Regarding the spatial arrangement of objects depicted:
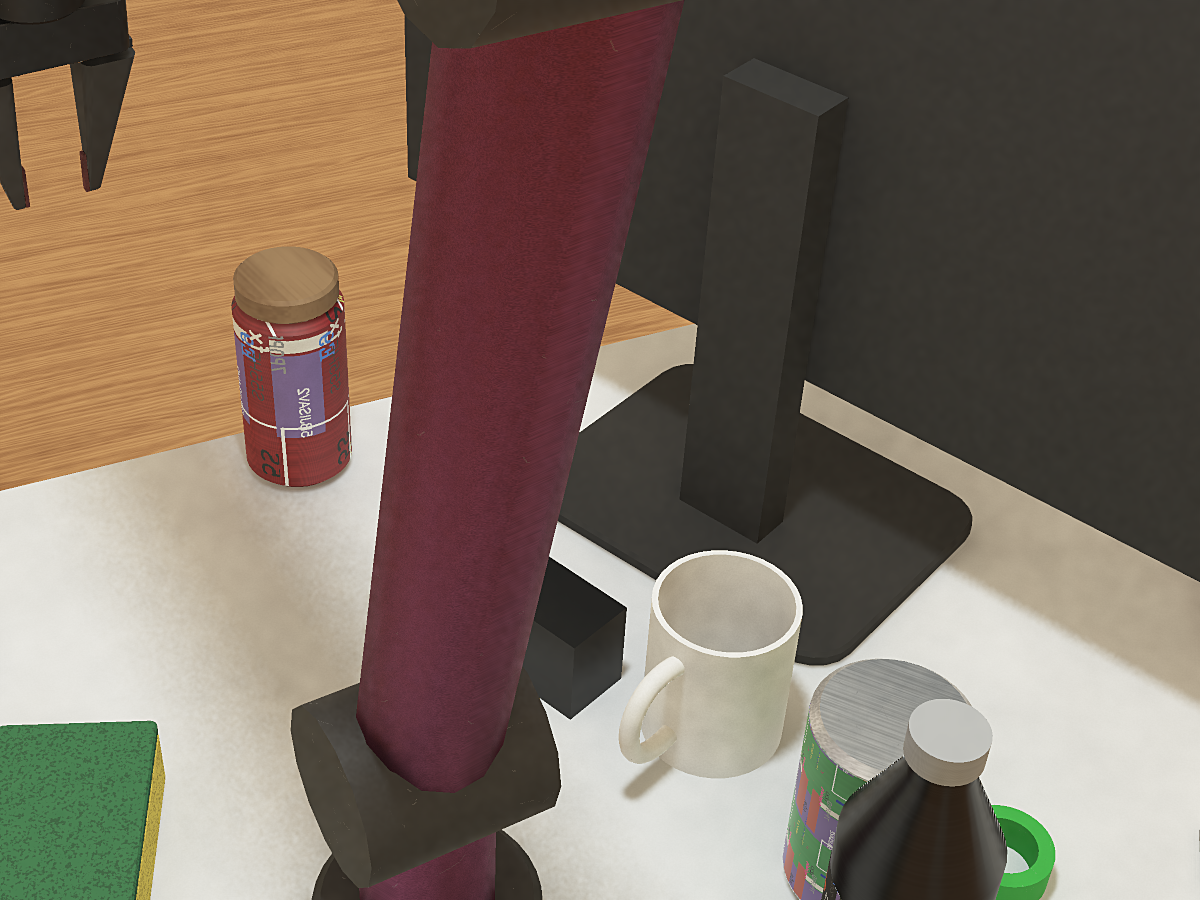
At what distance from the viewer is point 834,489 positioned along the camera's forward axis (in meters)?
1.043

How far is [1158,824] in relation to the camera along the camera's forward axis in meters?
0.878

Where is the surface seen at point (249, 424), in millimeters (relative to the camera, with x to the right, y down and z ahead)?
(-198, -14, 1013)

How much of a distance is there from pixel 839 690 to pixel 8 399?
1533 mm

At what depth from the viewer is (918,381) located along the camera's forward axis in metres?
0.905

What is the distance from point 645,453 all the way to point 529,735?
0.376m

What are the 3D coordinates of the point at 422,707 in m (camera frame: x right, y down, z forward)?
(-0.063, 0.092, 0.640)

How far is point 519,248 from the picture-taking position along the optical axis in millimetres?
460

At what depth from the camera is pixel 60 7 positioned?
920 mm

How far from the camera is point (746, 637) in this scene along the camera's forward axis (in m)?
0.915

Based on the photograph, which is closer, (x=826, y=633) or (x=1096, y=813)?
(x=1096, y=813)

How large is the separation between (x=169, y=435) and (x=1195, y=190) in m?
1.499

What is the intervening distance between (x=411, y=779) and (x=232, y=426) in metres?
1.442

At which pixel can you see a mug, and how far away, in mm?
(708, 688), 846 mm

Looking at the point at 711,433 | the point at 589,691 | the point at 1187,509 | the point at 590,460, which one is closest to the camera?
the point at 1187,509

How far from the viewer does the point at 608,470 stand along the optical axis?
3.433 feet

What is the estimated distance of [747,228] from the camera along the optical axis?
35.20 inches

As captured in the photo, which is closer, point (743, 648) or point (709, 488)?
point (743, 648)
